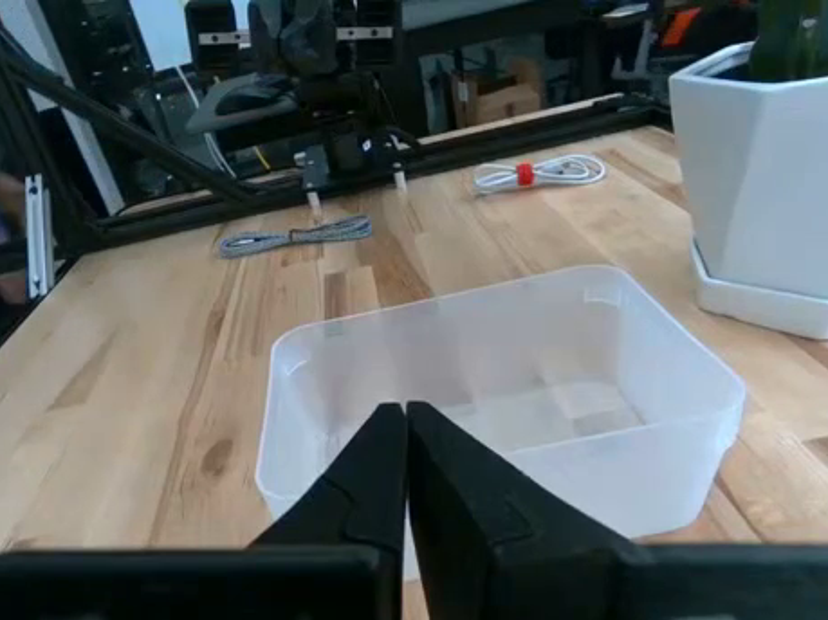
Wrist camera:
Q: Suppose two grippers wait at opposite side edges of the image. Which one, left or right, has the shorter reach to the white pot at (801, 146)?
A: right
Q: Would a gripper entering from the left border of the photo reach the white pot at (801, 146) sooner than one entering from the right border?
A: no
